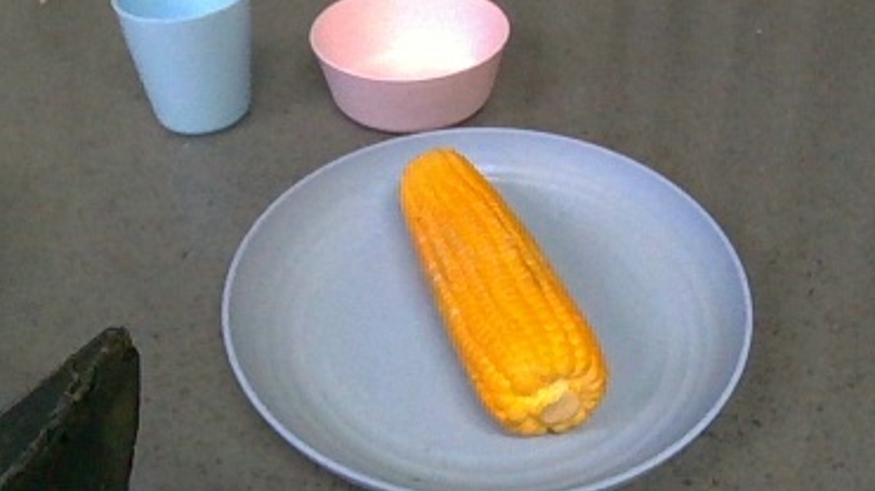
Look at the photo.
the corn measured width: 4.9 cm.
depth to the corn: 37.0 cm.
the plate depth (from camera): 38.8 cm.
